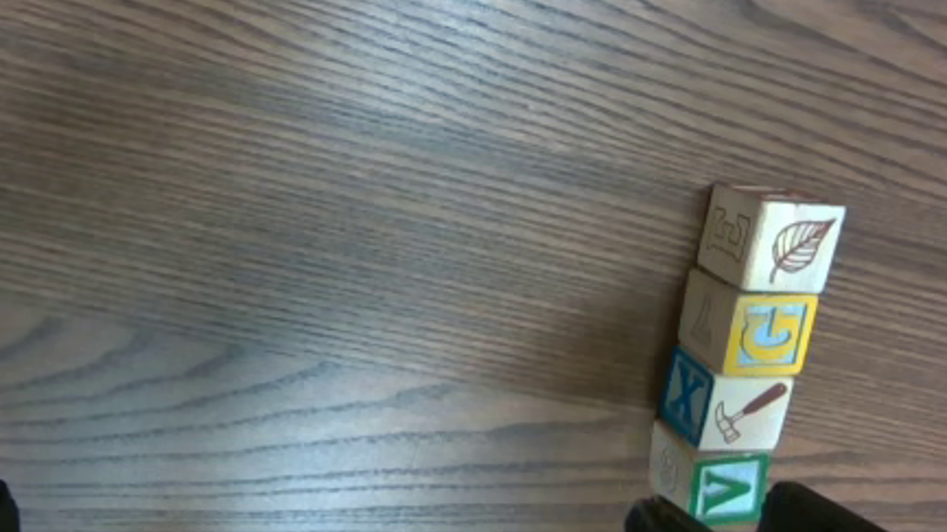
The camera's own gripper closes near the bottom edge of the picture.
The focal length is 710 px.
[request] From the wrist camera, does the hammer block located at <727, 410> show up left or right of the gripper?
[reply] right
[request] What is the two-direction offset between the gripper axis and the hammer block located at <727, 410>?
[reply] right by 12.4 cm, down by 8.2 cm
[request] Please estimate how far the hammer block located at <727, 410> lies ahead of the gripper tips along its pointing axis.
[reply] 13.1 cm
